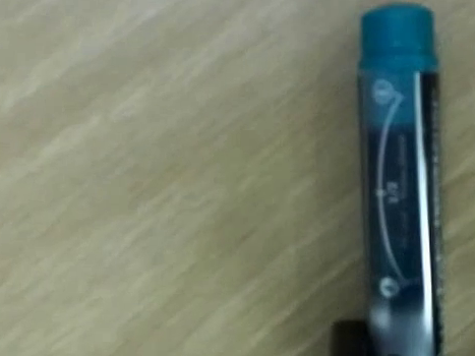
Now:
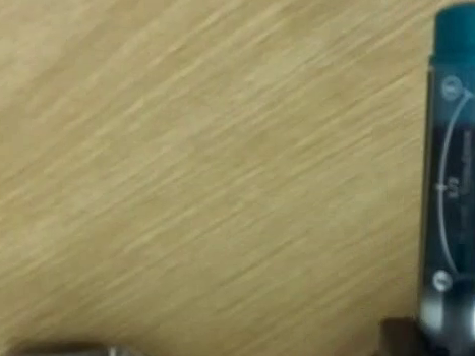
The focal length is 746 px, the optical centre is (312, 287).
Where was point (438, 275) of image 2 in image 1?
moved
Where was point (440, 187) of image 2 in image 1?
moved
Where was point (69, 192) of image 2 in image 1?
out of view
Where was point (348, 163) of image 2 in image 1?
out of view
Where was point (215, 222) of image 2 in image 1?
out of view
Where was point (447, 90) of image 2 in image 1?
moved
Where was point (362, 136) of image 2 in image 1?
out of view
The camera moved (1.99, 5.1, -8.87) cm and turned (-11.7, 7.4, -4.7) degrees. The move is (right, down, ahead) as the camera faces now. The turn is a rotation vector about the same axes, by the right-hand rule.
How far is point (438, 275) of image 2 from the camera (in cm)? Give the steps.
In image 1: it moved, so can't triangulate
Depth ≈ 15.1 cm
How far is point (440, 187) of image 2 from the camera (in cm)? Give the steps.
In image 1: it moved, so can't triangulate
Depth ≈ 14.7 cm
